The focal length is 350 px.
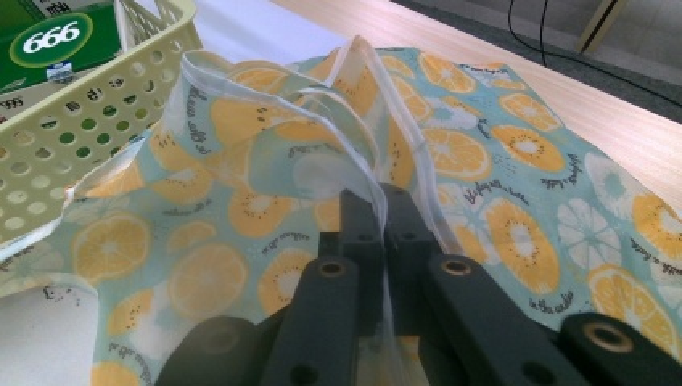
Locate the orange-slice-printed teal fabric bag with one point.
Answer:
[499,185]

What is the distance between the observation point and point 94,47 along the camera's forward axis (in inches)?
8.68

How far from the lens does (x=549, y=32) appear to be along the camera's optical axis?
1270 millimetres

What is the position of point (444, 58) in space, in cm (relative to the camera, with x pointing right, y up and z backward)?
(10.1, 13.0, -33.5)

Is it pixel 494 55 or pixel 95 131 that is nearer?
pixel 95 131

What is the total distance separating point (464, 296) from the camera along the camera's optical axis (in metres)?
0.063

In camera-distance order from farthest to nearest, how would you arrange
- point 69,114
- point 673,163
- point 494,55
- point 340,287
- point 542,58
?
point 542,58, point 494,55, point 673,163, point 69,114, point 340,287

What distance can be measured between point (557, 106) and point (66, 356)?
15.50 inches

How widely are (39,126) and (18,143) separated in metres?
0.014

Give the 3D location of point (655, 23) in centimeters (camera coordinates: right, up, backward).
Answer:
(110.4, 59.6, -121.6)

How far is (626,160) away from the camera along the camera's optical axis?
266 millimetres

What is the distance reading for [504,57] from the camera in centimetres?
33.2

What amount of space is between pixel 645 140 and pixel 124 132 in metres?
0.391

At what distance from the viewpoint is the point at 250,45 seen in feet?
1.130

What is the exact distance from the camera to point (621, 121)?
285 millimetres

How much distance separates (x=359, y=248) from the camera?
8.2cm

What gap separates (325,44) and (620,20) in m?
1.447

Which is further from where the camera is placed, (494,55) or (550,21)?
(550,21)
